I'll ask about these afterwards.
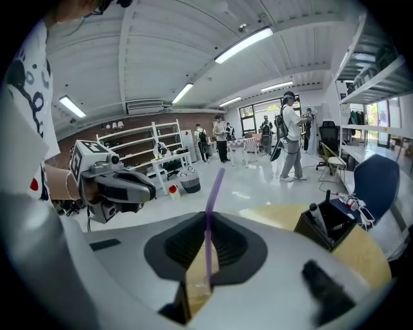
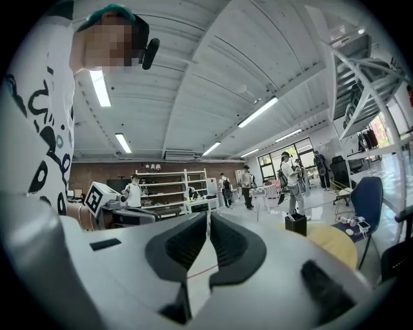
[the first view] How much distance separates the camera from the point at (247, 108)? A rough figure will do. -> From where the picture was taken, the point at (247, 108) is about 5.1 metres away.
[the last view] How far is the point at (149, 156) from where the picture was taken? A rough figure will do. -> The point at (149, 156) has a depth from the camera of 4.6 metres.
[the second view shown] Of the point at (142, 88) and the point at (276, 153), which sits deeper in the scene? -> Of the point at (142, 88) and the point at (276, 153), the one farther from the camera is the point at (276, 153).
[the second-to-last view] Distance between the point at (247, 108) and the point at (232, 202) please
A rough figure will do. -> The distance separating the point at (247, 108) and the point at (232, 202) is roughly 5.7 metres.
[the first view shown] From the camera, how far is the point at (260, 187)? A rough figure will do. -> In camera coordinates, the point at (260, 187) has a depth of 1.8 metres.
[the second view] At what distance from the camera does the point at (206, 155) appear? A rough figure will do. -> Along the camera's viewing axis, the point at (206, 155) is 5.2 metres out.
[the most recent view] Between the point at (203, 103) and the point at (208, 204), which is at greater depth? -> Between the point at (203, 103) and the point at (208, 204), the greater distance from the camera belongs to the point at (208, 204).
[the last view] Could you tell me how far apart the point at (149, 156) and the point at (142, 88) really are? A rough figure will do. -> The vector from the point at (149, 156) to the point at (142, 88) has a length of 3.7 metres.
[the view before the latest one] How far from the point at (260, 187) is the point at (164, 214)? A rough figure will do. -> distance from the point at (164, 214) to the point at (260, 187) is roughly 1.9 metres
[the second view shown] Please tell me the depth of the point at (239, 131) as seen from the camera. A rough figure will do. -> Looking through the camera, the point at (239, 131) is about 3.6 metres away.
